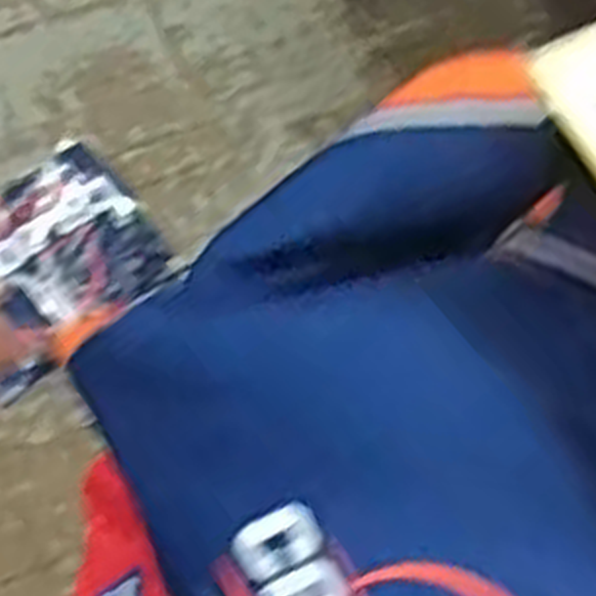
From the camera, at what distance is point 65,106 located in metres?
1.449

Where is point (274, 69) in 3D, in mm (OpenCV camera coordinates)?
(-26, -264, 1498)

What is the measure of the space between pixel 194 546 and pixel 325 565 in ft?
0.250

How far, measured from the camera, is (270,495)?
0.732 metres

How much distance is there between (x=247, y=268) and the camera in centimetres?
77.4

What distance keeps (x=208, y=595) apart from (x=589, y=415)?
9.14 inches

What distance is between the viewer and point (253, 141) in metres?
1.476

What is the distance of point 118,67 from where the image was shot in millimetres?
1480

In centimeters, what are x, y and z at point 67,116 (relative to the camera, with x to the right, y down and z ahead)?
(-26.0, -20.4, 144.8)

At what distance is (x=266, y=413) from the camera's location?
0.746 meters

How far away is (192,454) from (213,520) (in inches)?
1.49

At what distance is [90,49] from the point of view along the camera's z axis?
4.900 ft

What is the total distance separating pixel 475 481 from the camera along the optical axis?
0.727 meters

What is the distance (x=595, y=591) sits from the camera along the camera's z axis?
70.8 centimetres

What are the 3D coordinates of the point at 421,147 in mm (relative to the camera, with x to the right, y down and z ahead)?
(74, -91, 793)
